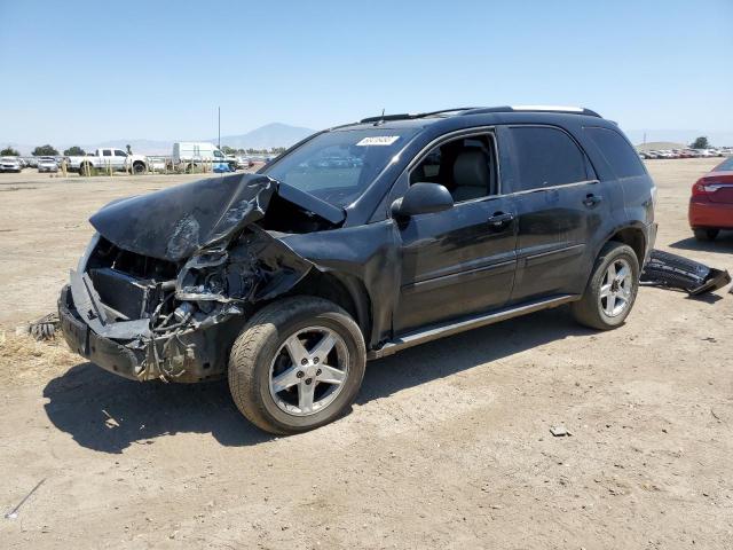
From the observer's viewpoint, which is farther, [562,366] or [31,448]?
[562,366]

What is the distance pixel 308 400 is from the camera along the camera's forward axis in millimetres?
3639

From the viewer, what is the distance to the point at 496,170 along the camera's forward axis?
4.59 m

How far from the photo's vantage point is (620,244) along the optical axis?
547 centimetres

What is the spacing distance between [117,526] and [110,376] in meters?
1.86

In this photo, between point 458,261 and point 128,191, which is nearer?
point 458,261

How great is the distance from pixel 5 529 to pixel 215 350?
1.28 m

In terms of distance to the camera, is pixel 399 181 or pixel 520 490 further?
pixel 399 181

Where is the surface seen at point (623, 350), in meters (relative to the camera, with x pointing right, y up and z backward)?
(2.18, -0.64, -5.13)

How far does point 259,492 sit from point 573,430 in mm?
1927

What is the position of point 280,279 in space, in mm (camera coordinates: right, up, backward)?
(-506, -23, -3537)

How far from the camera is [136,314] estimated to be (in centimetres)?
367

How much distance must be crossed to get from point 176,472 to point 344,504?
95 centimetres

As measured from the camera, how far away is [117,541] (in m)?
2.70

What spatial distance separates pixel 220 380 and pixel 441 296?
5.71 ft

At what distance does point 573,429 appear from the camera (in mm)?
3727

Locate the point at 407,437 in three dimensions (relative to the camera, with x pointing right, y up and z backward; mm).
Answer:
(244, -972, -3627)

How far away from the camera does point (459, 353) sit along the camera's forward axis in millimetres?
5012

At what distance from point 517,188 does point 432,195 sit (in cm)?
113

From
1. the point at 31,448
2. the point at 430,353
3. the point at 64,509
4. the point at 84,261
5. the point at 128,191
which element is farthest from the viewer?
the point at 128,191

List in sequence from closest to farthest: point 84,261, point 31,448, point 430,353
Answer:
point 31,448 → point 84,261 → point 430,353

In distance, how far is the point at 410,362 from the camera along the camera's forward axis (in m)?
4.82

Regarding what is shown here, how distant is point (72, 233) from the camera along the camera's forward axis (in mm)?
11242
